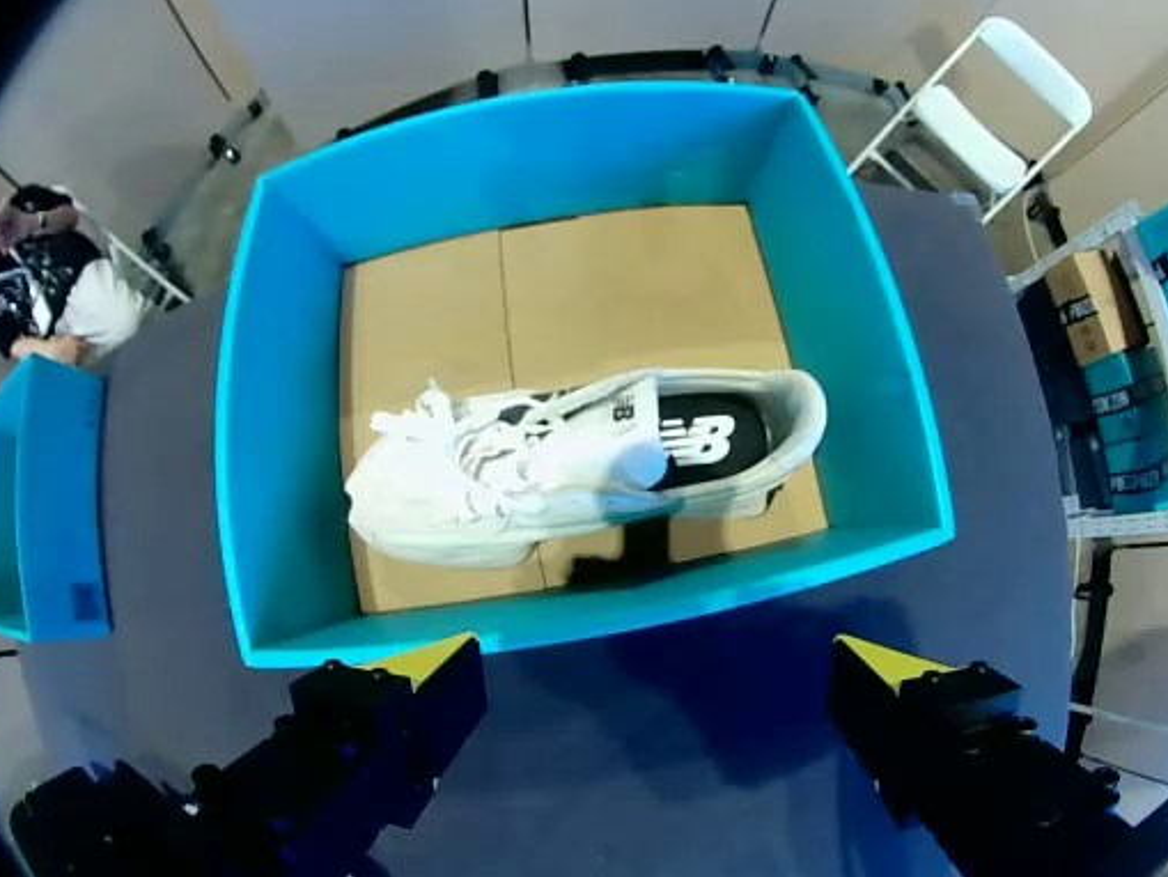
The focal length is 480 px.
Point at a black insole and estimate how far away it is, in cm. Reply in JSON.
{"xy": [714, 437], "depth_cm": 29.2}
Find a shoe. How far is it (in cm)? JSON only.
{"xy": [466, 483], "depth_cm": 23.6}
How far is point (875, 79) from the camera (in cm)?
148.6
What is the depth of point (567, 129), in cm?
25.4
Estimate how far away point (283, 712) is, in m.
0.28
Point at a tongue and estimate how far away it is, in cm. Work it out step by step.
Location: (609, 444)
Opposite edges: (598, 400), (598, 487)
Span in pixels = 487 − 400 = 87 px
Physical span ≈ 4.3 cm
Depth = focal length × physical span ÷ span in pixels = 480 × 4.3 ÷ 87 = 23.7 cm
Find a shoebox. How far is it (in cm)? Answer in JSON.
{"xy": [496, 166], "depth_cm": 27.2}
